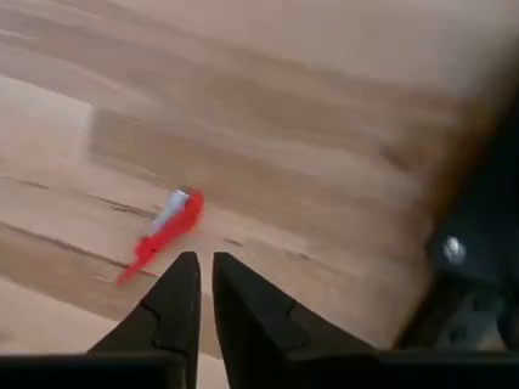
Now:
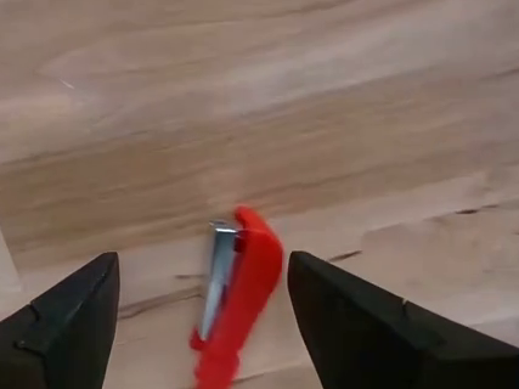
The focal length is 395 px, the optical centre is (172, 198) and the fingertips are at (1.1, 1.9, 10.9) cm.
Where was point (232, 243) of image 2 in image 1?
[183, 201]
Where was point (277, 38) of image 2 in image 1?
[254, 127]
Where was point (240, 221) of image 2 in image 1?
[191, 194]
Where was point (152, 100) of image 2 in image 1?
[185, 120]
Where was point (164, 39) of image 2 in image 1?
[204, 99]
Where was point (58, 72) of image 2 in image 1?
[152, 87]
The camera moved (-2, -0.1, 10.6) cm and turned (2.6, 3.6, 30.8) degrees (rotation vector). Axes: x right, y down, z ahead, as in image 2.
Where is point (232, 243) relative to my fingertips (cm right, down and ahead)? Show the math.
Match in image 1: (183, 201)
Lens distortion: small
Corrected for the turn = (183, 201) rotated by (-2.6, -3.6, -30.8) degrees = (164, 219)
Disparity in x = 164 − 232 = -68 px
Pixels from centre = 164 − 172 = -8 px
Depth = (focal length × move right − pixels from centre × move ahead) / disparity = (395 × (-2) − (-8) × 10.6) / (-68) = (-790 − (-84.8)) / (-68) = -705.2 / (-68) = 10.4 cm
Right of the camera = (x − centre x) × depth / focal length = (232 − 172) × 10.4 / 395 = 1.6 cm
Down from the camera = (y − centre y) × depth / focal length = (243 − 198) × 10.4 / 395 = 1.2 cm
From the fingertips = (right, down, depth) − fingertips = (1.6, 1.2, 10.4) − (1.1, 1.9, 10.9) = (0.5, -0.7, -0.5) cm
Between the fingers? yes
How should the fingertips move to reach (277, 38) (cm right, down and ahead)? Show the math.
Match in image 1: (254, 127)
Lens distortion: small
Corrected for the turn = (254, 127) rotated by (-2.6, -3.6, -30.8) degrees = (187, 120)
Disparity in x = 187 − 277 = -90 px
Pixels from centre = 187 − 172 = 15 px
Depth = (focal length × move right − pixels from centre × move ahead) / disparity = (395 × (-2) − 15 × 10.6) / (-90) = (-790 − 159) / (-90) = -949 / (-90) = 10.5 cm
Right of the camera = (x − centre x) × depth / focal length = (277 − 172) × 10.5 / 395 = 2.8 cm
Down from the camera = (y − centre y) × depth / focal length = (38 − 198) × 10.5 / 395 = -4.3 cm
From the fingertips = (right, down, depth) − fingertips = (2.8, -4.3, 10.5) − (1.1, 1.9, 10.9) = (1.7, -6.2, -0.4) cm
Between the fingers? no
